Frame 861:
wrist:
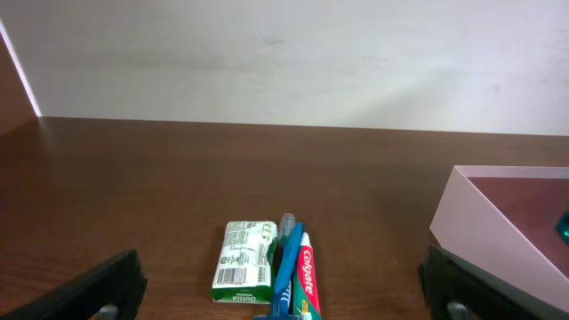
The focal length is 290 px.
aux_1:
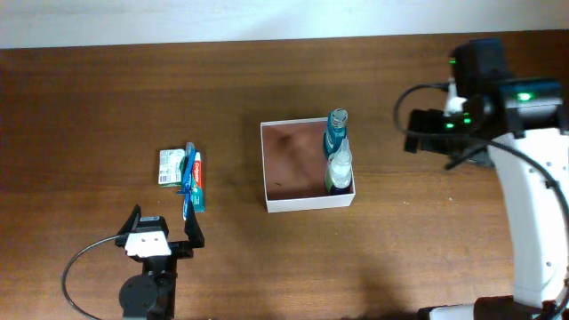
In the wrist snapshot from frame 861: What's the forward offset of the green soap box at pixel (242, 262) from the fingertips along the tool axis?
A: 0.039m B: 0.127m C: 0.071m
B

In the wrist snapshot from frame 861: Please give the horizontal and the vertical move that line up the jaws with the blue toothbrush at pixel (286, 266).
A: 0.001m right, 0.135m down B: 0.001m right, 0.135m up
A

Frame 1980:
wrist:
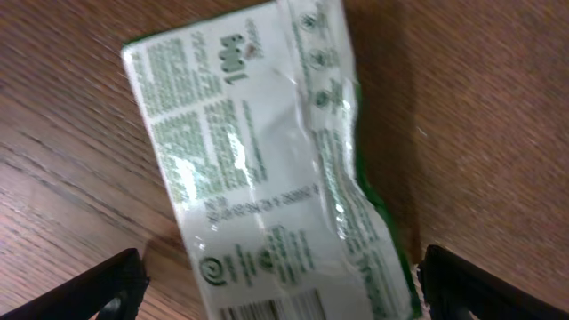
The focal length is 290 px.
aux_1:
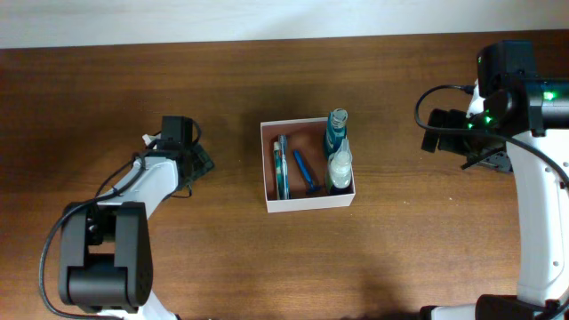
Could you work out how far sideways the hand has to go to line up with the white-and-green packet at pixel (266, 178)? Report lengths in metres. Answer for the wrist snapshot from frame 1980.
0.003m left.

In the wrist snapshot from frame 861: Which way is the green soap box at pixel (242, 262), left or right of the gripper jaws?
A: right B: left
B

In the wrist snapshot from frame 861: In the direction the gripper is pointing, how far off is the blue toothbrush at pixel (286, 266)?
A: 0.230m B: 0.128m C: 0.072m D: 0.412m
B

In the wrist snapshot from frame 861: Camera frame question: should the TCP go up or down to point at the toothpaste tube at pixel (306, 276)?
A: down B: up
A

